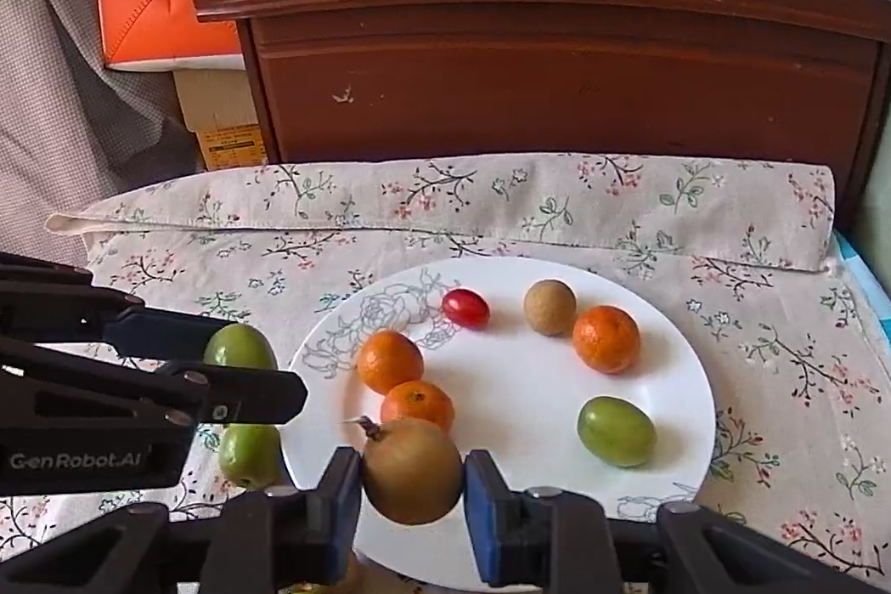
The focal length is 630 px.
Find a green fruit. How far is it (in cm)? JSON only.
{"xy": [617, 432], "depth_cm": 25.0}
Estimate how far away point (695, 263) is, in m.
0.374
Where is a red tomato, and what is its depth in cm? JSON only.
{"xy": [466, 308], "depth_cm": 32.8}
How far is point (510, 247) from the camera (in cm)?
39.8
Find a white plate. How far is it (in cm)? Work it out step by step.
Pixel: (518, 389)
Edge pixels: (291, 361), (711, 400)
Span in the image = √((711 - 291)² + (400 - 361)²) = 422 px
Physical span ≈ 20.5 cm
Depth = focal length × physical span / span in the image = 630 × 20.5 / 422 = 30.6 cm
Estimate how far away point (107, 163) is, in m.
0.569
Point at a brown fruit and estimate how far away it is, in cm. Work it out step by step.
Pixel: (551, 305)
Edge pixels: (549, 279), (549, 336)
Span in the image = 336 - 279 = 57 px
Physical span ≈ 2.9 cm
Depth = focal length × physical span / span in the image = 630 × 2.9 / 57 = 32.1 cm
